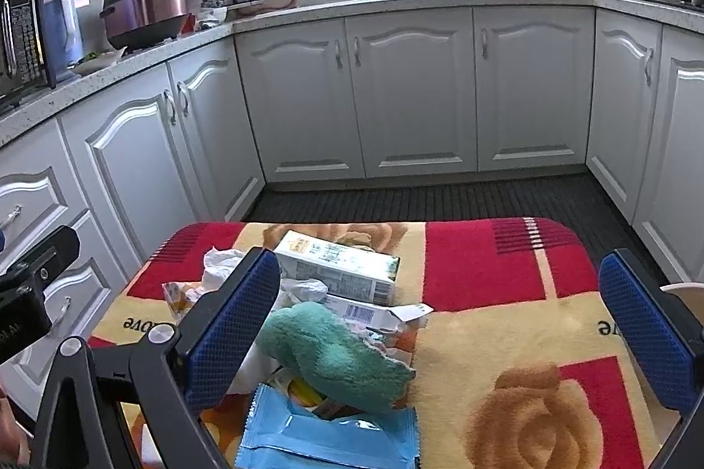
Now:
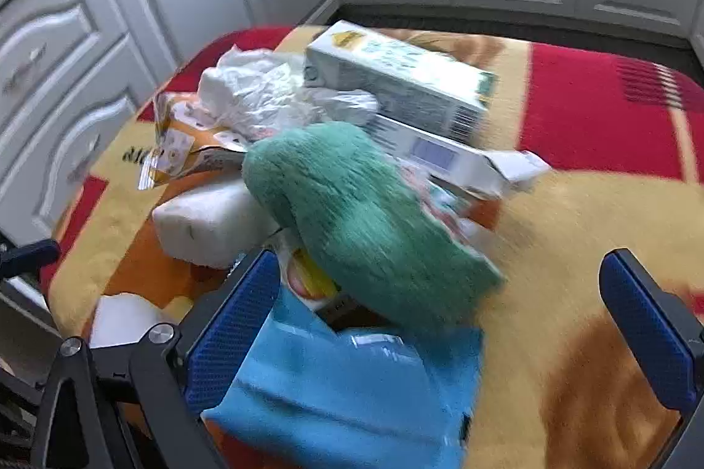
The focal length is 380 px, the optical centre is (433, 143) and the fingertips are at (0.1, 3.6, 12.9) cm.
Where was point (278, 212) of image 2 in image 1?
[282, 355]
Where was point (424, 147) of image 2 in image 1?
[355, 310]
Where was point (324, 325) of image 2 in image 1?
[319, 418]
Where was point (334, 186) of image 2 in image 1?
[315, 337]
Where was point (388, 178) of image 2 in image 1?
[343, 330]
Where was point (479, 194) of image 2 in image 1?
[390, 332]
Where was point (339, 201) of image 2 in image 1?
[319, 345]
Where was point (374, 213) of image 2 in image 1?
[339, 349]
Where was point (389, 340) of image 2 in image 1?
[361, 420]
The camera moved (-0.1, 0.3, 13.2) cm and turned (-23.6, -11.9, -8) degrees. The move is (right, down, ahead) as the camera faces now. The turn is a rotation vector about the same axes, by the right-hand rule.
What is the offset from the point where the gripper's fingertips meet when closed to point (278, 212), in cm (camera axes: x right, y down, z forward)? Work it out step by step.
Same point in image 1: (282, 355)
Lens distortion: too large to triangulate
Estimated depth: about 15.7 cm
Right of the camera: about -6.9 cm
Down from the camera: about 3.1 cm
From the fingertips = (right, down, depth) - fingertips = (-6.9, 3.1, 15.7) - (0.1, 3.6, 12.9) = (-7.0, -0.5, 2.8) cm
Is that point where the fingertips would close? no
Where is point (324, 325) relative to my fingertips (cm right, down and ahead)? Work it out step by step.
Same point in image 1: (319, 418)
Lens distortion: too large to triangulate
Estimated depth: about 15.0 cm
Right of the camera: about -4.9 cm
Down from the camera: about 8.1 cm
From the fingertips = (right, down, depth) - fingertips = (-4.9, 8.1, 15.0) - (0.1, 3.6, 12.9) = (-5.0, 4.5, 2.1) cm
Is that point where the fingertips would close? no
